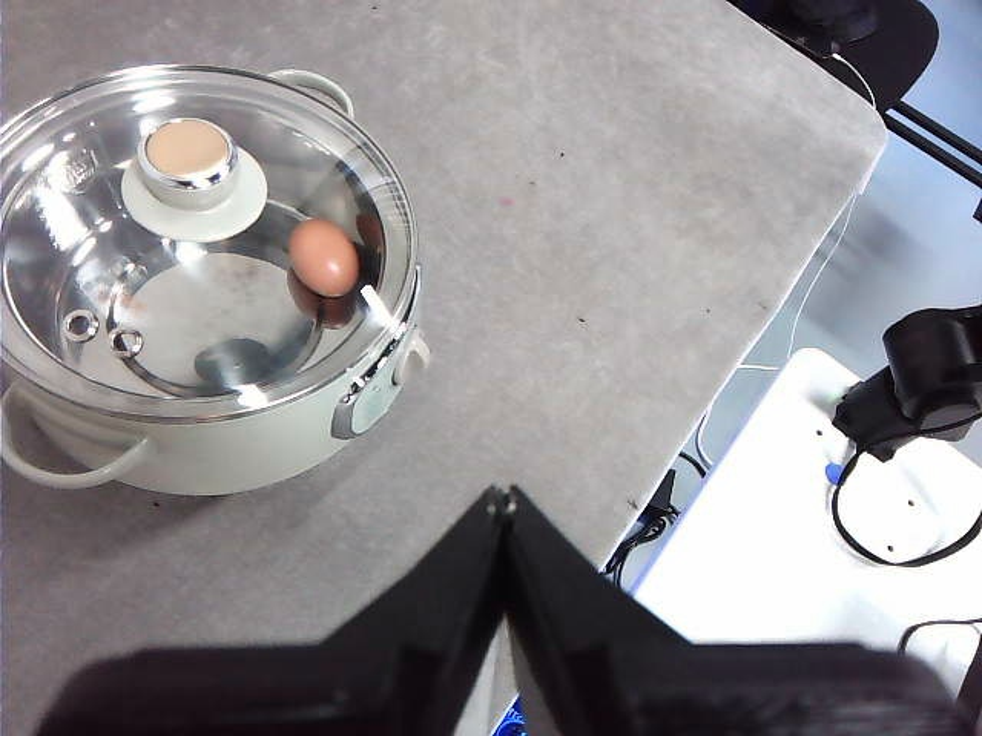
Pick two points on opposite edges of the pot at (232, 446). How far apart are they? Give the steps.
Physical span ≈ 25.7 cm
Opposite edges: (214, 68), (214, 496)
Span in the image = 496 - 68 = 428 px
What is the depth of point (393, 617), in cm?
8.4
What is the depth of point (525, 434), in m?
0.529
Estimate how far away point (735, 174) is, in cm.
71.0
